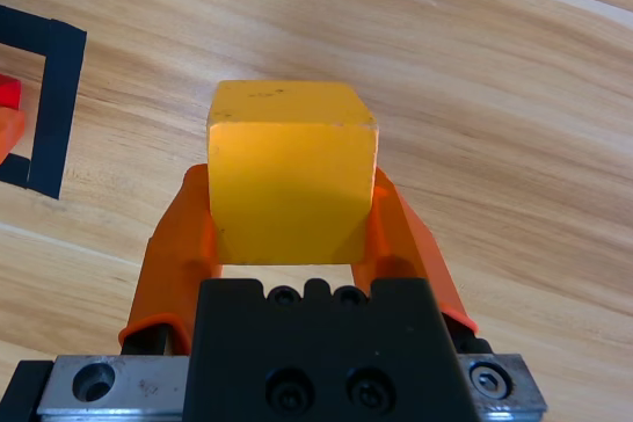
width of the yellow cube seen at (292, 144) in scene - 4.2 cm.
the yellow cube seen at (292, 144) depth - 11.3 cm.
